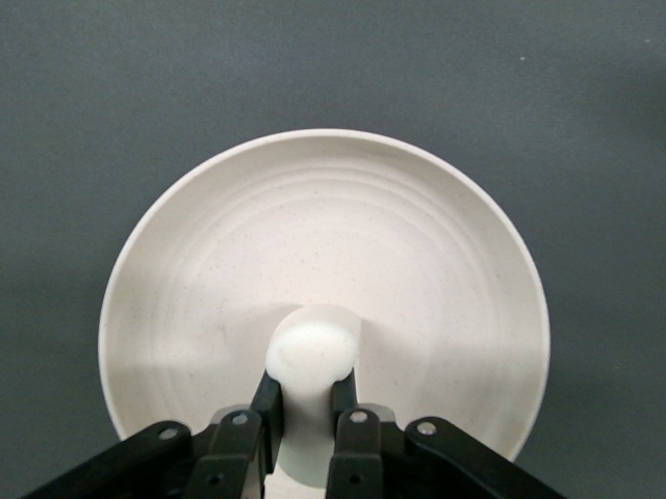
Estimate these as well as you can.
Q1. Distance of the bun at (311, 348) relative to the plate at (437, 261)?
A1. 7.9 centimetres

Q2. How much farther from the viewer is the spot at (484, 413) than the bun at (311, 348)?
A2. 4.4 centimetres

Q3. How much distance lies between the spot at (230, 108) and the spot at (484, 413), point to point?
A3. 18.7 centimetres

